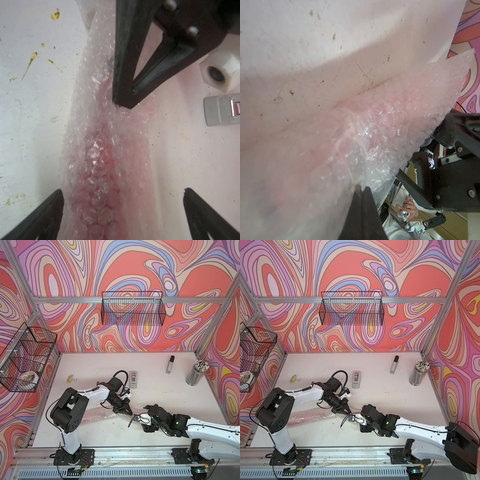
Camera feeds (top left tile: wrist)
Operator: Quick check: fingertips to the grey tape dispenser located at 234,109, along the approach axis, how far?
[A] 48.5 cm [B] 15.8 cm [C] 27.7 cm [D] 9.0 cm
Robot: B
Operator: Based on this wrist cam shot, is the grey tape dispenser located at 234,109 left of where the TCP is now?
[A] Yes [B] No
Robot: B
